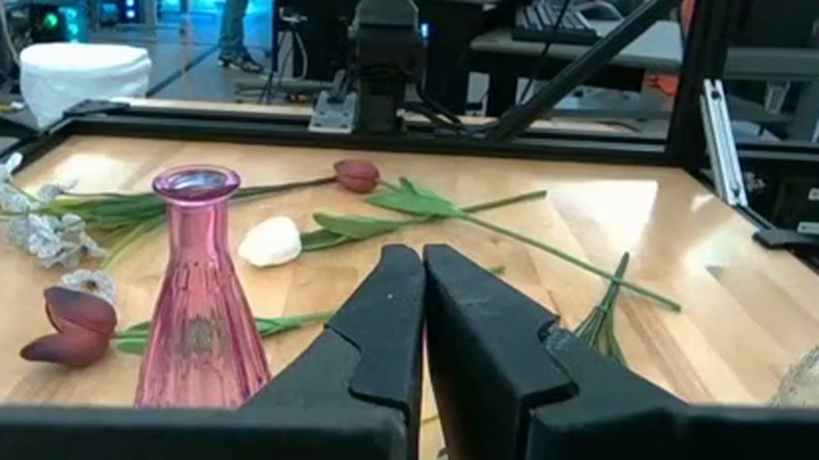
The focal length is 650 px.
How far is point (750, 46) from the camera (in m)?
2.672
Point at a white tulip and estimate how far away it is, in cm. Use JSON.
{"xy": [272, 238], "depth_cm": 48.1}
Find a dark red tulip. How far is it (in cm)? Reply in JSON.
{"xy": [357, 169], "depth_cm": 63.9}
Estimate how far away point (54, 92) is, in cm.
234.1
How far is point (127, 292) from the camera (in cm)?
44.1
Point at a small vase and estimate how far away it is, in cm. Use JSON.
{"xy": [207, 371], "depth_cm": 24.0}
